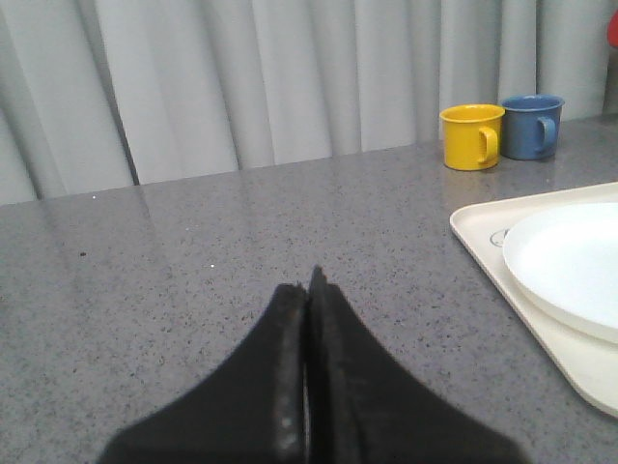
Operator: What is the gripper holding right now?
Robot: It doesn't appear to be holding anything.
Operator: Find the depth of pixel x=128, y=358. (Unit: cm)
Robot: 35.6
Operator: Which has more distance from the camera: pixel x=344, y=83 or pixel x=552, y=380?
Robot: pixel x=344, y=83
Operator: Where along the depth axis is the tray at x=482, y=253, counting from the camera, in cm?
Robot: 41.6
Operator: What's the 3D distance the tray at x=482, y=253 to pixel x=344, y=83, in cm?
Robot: 37.0
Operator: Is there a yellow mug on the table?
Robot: Yes, there is.
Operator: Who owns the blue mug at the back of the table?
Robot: The photo can't tell.
